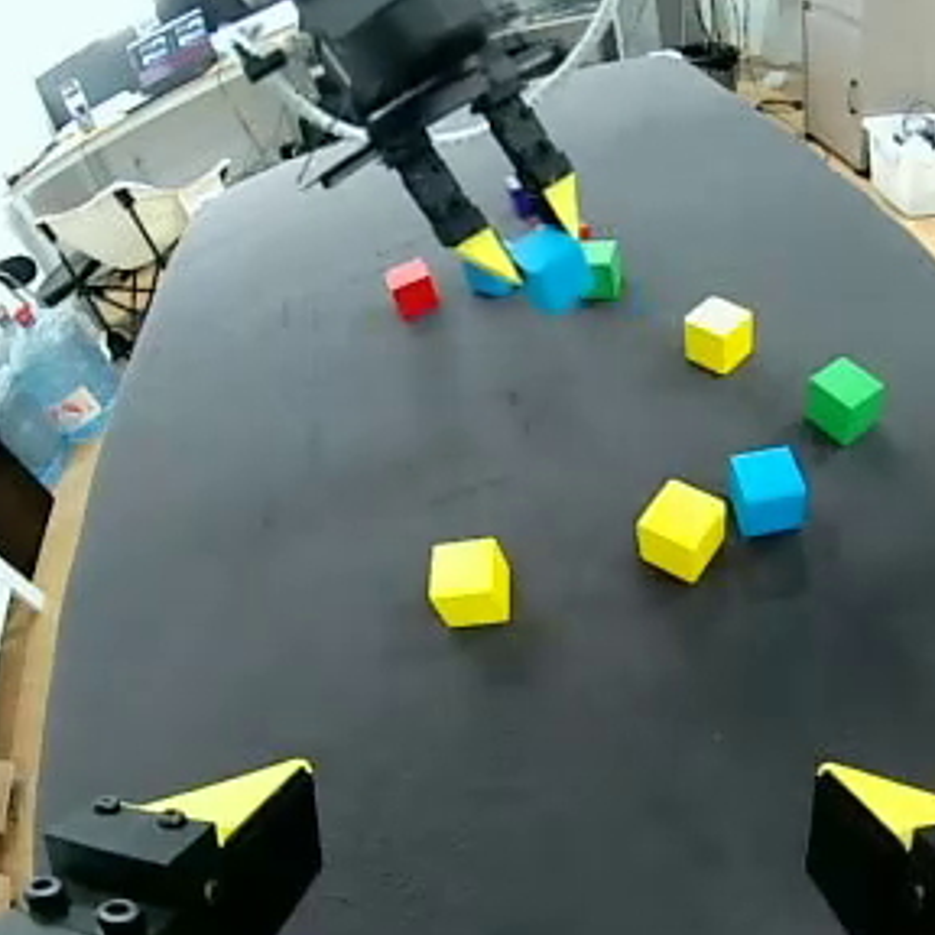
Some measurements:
If the small green cube at pixel <611, 274> were turned to face the blue cube at pixel <771, 495>, would it be facing to the right or left in the photo?
[A] left [B] right
=> [B]
Which side edge of the image is the blue cube at pixel <771, 495> not nearer to than the small green cube at pixel <611, 274>, right or left?
[A] right [B] left
=> [B]
